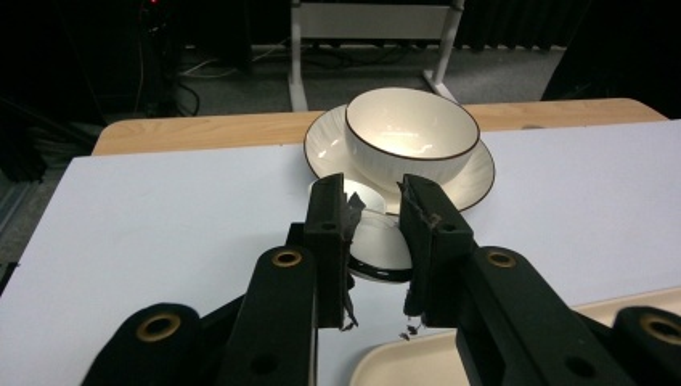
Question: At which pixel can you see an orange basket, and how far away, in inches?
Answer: no orange basket in view

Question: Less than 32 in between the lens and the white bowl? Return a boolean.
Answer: true

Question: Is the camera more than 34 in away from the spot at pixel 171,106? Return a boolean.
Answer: true

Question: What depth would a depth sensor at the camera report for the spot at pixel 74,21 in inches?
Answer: 43.0

